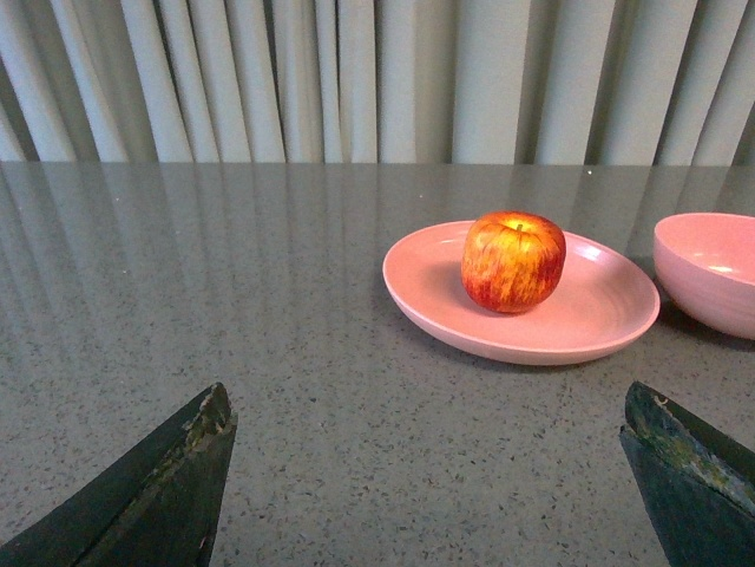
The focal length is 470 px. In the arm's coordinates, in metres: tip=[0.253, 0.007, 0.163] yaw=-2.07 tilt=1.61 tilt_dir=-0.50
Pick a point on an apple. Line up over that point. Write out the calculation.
Apple: at (512, 259)
Spot straight below the gripper: below the image
Offset right in the image ≈ 0.080 m
Offset up in the image ≈ 0.198 m
Image right, in the arm's axes = (cos(yaw), sin(yaw)) = (cos(-2.07), sin(-2.07)) = (-0.479, -0.878)
Image up, in the arm's axes = (-sin(yaw), cos(yaw)) = (0.878, -0.479)
Move = offset right · image right + offset up · image up = 0.080 · (-0.479, -0.878) + 0.198 · (0.878, -0.479) = (0.136, -0.165) m
New position = tip + move = (0.253, 0.007) + (0.136, -0.165) = (0.389, -0.158) m
Length of the move = √(0.136² + (-0.165)²) = 0.214 m
Lined up to begin with (within 0.02 m)? 0.214 ≥ 0.02, so no
